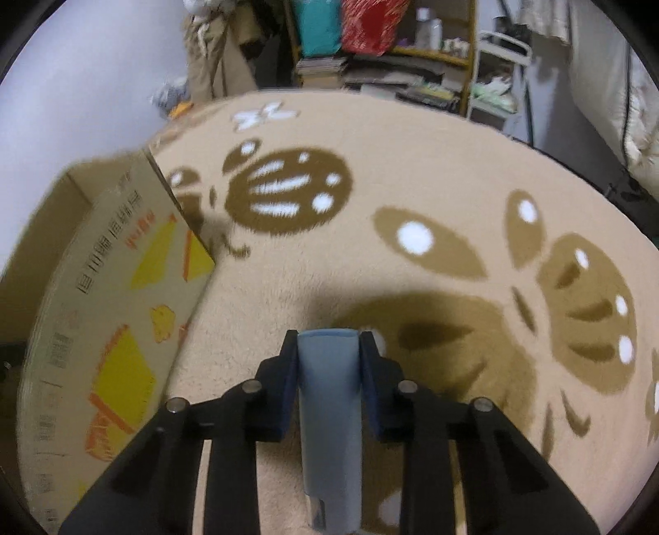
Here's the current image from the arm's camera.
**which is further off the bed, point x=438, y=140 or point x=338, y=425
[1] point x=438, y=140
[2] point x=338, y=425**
2

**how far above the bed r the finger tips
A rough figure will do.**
0.02 metres.

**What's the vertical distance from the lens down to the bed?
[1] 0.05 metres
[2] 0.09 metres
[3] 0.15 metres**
3

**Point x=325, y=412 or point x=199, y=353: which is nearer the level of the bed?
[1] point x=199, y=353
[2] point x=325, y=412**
1

